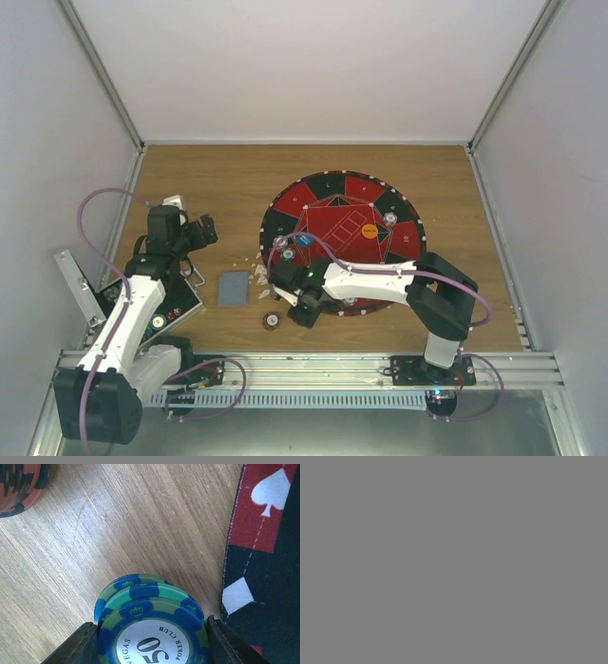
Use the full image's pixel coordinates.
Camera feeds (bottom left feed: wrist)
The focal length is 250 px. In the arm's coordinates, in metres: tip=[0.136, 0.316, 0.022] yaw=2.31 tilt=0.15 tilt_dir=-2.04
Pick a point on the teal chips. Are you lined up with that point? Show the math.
Teal chips: pixel (150, 647)
Going straight down, the gripper lands at: (152, 634)
Gap right in the picture ≈ 0.001 m
Gap up in the picture ≈ 0.002 m
Picture right, in the arm's axes = (cos(yaw), sin(yaw)) = (cos(2.31), sin(2.31)) = (-0.674, 0.739)
Picture up, in the arm's axes = (-sin(yaw), cos(yaw)) = (-0.739, -0.674)
Move = gap right × picture right + gap up × picture up = 0.001 × (-0.674, 0.739) + 0.002 × (-0.739, -0.674) = (-0.002, -0.001) m
Target = tip + move = (0.136, 0.316) + (-0.002, -0.001) = (0.134, 0.315) m
Distance to move = √((-0.002)² + (-0.001)²) = 0.002 m
Lined up (within 0.02 m)? 0.002 < 0.02, so yes
